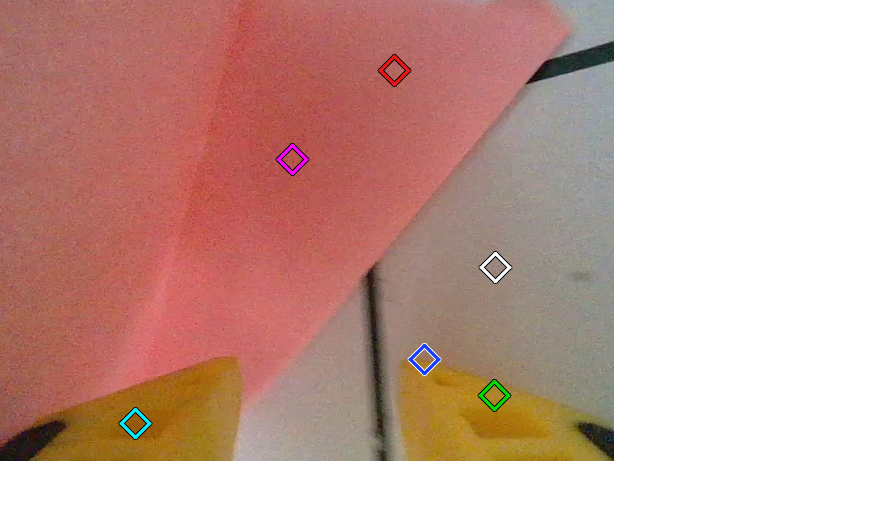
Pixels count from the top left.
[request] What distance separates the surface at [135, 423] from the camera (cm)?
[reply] 7.3 centimetres
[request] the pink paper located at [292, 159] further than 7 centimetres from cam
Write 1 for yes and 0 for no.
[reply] 1
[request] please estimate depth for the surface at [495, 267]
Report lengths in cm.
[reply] 8.9 centimetres
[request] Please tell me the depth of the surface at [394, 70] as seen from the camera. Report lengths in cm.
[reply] 10.4 centimetres
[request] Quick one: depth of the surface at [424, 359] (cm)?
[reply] 8.8 centimetres
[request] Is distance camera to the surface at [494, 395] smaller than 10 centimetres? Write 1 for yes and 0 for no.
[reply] 1
